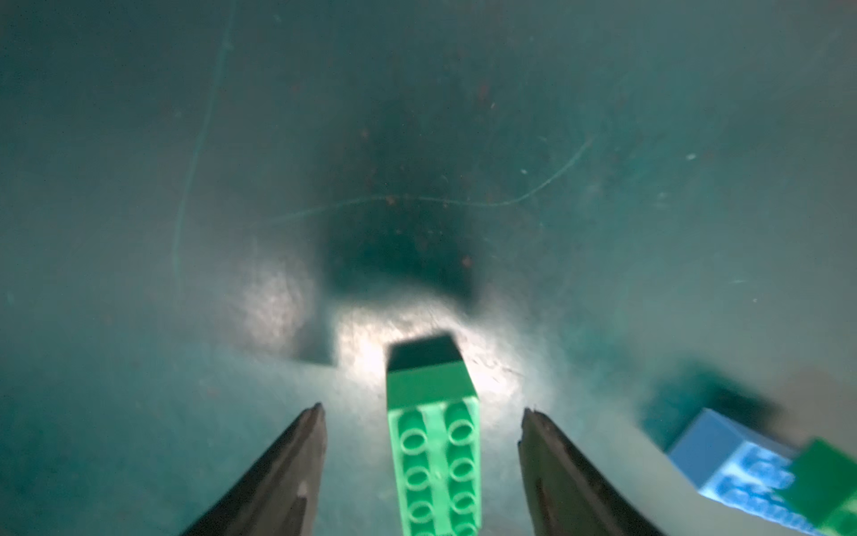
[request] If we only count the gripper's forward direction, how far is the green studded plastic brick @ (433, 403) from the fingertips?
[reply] Close to 0.6 centimeters.
